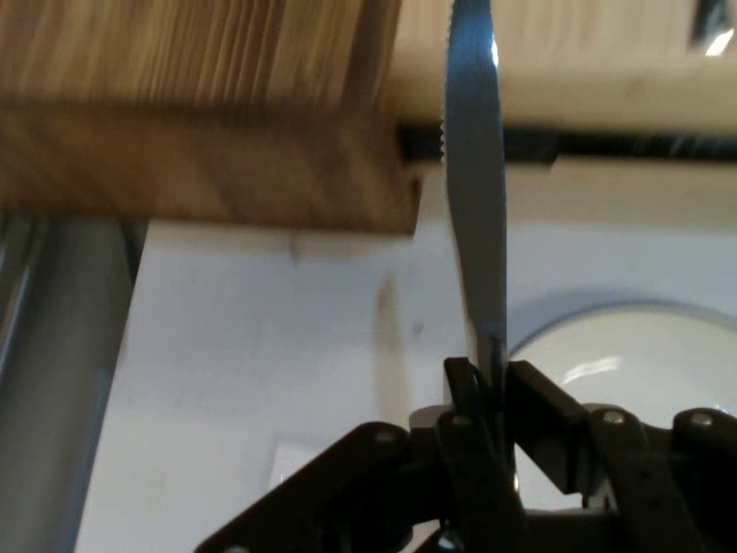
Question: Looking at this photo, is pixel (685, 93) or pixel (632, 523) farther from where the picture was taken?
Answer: pixel (685, 93)

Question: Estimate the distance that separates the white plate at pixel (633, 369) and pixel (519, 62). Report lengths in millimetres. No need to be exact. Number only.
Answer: 168

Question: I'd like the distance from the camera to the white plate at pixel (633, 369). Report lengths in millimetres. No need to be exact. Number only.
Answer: 366

